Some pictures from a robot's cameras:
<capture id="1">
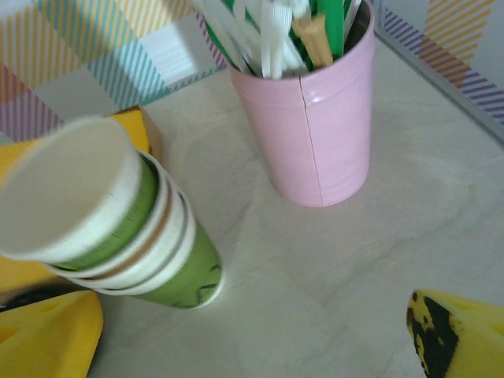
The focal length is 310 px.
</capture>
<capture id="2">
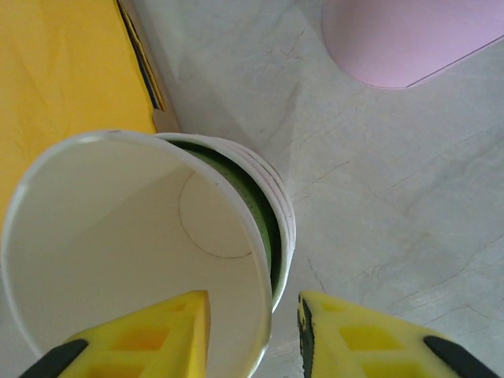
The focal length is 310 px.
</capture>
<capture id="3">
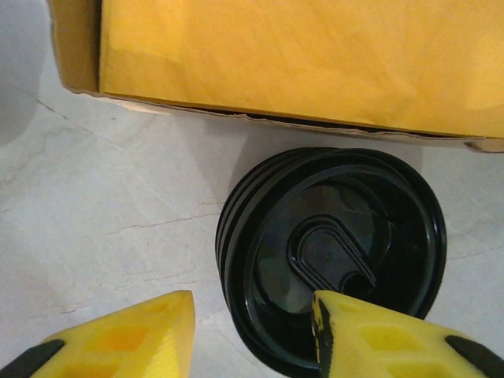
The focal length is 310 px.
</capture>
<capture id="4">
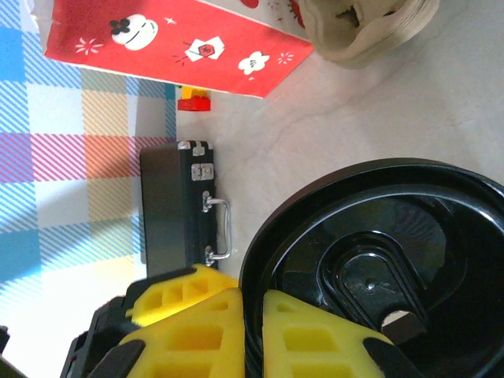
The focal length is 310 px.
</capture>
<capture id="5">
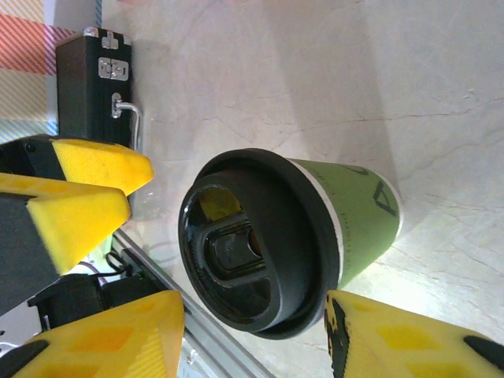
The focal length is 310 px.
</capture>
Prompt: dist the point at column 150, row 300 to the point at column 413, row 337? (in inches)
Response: 2.6

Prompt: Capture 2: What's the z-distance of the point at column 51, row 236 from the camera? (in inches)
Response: 4.4

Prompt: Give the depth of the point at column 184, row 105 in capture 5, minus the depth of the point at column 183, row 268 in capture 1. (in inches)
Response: 6.4

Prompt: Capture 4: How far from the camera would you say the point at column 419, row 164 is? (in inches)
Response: 3.2

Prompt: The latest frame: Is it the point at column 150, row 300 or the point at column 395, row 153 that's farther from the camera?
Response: point at column 395, row 153

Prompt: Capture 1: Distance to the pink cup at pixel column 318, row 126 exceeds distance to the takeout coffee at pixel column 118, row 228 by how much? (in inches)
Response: 2.1

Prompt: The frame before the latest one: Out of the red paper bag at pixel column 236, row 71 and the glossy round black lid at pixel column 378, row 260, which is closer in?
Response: glossy round black lid

